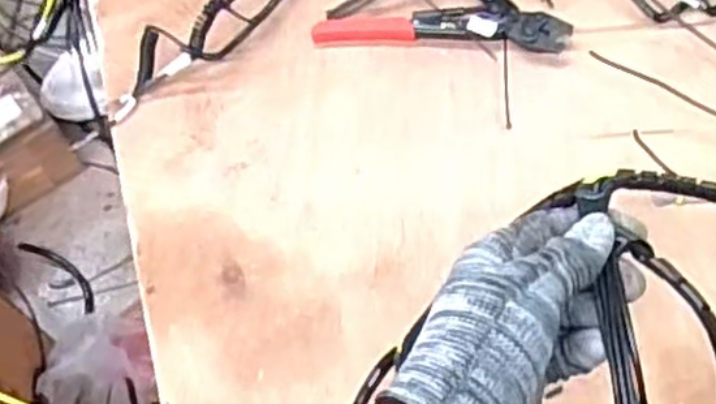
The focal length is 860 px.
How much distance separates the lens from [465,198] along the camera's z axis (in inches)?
23.69

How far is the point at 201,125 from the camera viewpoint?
66.9cm

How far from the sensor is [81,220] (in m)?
1.02

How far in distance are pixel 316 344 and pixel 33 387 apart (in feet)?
1.13

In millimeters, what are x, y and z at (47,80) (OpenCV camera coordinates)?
(-364, -144, 1078)

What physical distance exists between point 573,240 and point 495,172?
0.820ft

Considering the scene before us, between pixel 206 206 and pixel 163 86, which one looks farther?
pixel 163 86

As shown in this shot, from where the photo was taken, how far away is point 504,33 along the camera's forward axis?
667mm

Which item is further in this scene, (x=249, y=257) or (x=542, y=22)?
(x=542, y=22)

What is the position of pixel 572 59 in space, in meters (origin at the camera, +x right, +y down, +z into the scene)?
(0.164, -0.110, 0.646)

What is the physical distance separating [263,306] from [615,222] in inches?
10.71

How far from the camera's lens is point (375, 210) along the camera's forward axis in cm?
60.9

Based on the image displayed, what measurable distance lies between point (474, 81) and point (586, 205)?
28.0cm

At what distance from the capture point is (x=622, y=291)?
0.37 m

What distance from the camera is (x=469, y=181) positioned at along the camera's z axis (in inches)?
23.97

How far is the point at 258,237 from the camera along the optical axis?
610 millimetres

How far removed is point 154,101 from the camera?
2.262 feet

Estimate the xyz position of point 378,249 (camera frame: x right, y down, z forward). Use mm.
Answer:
(14, 33, 590)

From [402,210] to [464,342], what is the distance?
289mm

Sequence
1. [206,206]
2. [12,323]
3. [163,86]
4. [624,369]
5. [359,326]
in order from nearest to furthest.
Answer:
[624,369]
[359,326]
[206,206]
[163,86]
[12,323]

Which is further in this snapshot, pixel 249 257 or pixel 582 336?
pixel 249 257

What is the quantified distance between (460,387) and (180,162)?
0.39 m

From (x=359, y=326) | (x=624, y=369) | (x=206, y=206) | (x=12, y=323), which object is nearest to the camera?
(x=624, y=369)
